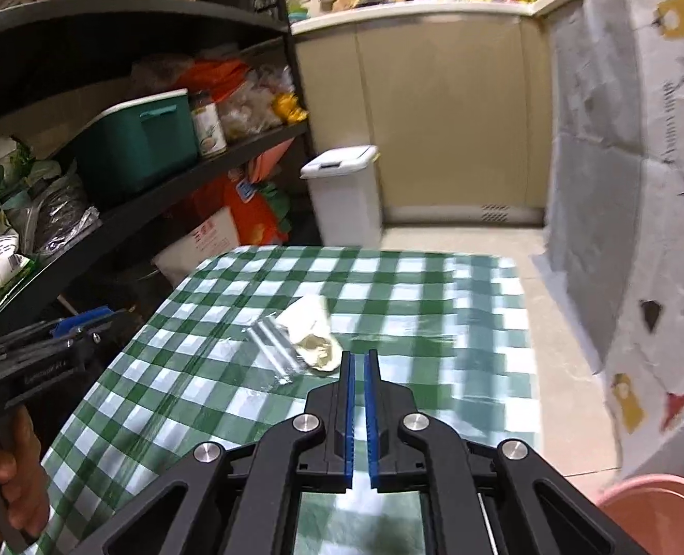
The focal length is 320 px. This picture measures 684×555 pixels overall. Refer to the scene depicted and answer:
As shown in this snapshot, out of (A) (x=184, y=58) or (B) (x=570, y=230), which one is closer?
(A) (x=184, y=58)

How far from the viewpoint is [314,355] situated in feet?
0.913

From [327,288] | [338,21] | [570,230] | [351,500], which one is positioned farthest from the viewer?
[338,21]

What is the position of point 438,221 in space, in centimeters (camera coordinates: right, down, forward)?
(36.0, -21.0, 114.2)

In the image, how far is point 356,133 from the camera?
3.308 ft

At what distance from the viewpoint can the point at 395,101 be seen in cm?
91.9

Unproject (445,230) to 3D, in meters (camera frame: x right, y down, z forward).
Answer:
(0.381, -0.174, 1.119)

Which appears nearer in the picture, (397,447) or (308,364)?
(397,447)

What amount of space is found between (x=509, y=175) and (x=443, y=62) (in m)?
0.449

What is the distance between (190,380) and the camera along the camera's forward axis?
29.3cm

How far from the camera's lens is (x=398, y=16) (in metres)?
0.740

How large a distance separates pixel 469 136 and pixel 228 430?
1042 millimetres

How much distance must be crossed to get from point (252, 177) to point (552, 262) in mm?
918

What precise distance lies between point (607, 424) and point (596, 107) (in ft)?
2.071

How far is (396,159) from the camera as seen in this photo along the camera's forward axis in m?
1.036

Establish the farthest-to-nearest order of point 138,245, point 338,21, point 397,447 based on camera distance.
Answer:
point 338,21
point 138,245
point 397,447

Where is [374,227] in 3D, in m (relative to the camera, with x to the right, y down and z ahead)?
(0.108, -0.167, 1.037)

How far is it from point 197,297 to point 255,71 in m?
0.888

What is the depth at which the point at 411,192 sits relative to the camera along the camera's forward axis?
1.096 metres

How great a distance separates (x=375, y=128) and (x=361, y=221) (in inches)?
13.39

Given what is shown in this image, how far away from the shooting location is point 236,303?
401mm

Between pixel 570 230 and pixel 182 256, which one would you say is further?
pixel 570 230

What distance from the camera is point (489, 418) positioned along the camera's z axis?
204mm
